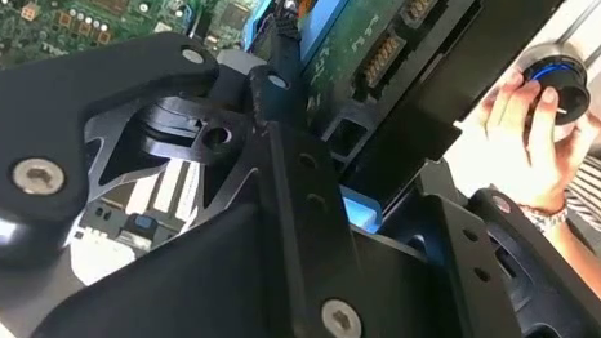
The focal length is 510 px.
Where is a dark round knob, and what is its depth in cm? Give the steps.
Position in the image: (561, 74)
Opposite edges: (544, 58), (583, 113)
Size in the image = √((583 - 544)² + (113 - 58)²) = 67 px
Real size ≈ 6.0 cm
Depth = focal length · real size / size in the image = 510 · 6.0 / 67 = 45.7 cm
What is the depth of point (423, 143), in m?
0.115
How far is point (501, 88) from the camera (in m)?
0.488
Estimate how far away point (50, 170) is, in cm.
6.8
